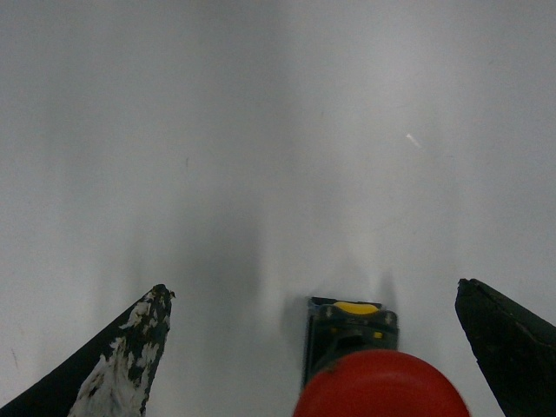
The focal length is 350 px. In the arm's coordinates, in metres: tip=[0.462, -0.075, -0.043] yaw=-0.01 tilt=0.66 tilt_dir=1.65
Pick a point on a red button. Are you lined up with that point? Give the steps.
Red button: at (380, 388)
Where the gripper would land if it went straight down: (313, 284)
Error right in the picture ≈ 0.012 m
Error up in the picture ≈ -0.015 m
Picture right, in the arm's axes = (cos(yaw), sin(yaw)) = (cos(-0.01), sin(-0.01)) = (1.000, -0.010)
Picture up, in the arm's axes = (-sin(yaw), cos(yaw)) = (0.010, 1.000)
Move = error right × picture right + error up × picture up = 0.012 × (1.000, -0.010) + (-0.015) × (0.010, 1.000) = (0.012, -0.015) m
Goal = tip + move = (0.462, -0.075) + (0.012, -0.015) = (0.474, -0.090) m
Length of the move = √(0.012² + (-0.015)²) = 0.019 m
Lined up (within 0.02 m)? 0.019 < 0.02, so yes
